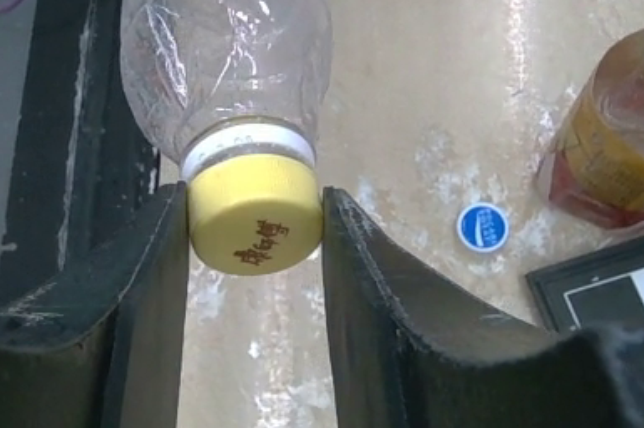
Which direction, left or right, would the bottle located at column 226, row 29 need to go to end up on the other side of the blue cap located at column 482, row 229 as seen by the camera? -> Right.
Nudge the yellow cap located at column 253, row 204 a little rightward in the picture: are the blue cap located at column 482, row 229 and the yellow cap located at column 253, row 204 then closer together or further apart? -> Closer together.
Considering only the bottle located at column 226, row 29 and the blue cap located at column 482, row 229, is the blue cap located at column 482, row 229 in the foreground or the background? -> The background.
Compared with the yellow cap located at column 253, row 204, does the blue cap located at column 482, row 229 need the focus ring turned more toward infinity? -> Yes.
